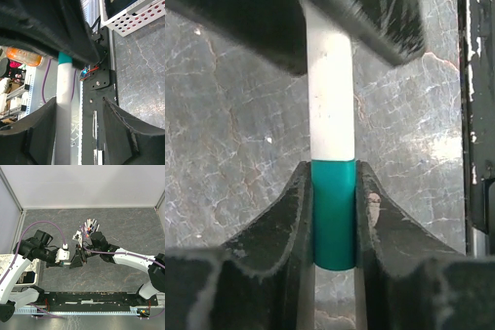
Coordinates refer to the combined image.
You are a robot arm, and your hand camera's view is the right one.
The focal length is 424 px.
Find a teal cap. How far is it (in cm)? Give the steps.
Location: (334, 220)
Edge pixels: (334, 161), (334, 271)
Span in the image = 271 - 161 = 110 px
Actual span ≈ 3.0 cm
Depth = focal length · actual span / span in the image = 424 · 3.0 / 110 = 11.6 cm
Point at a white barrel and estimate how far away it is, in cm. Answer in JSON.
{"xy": [331, 97], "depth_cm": 11.1}
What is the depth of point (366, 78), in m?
0.346
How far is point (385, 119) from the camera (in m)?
0.350
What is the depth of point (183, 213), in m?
0.366
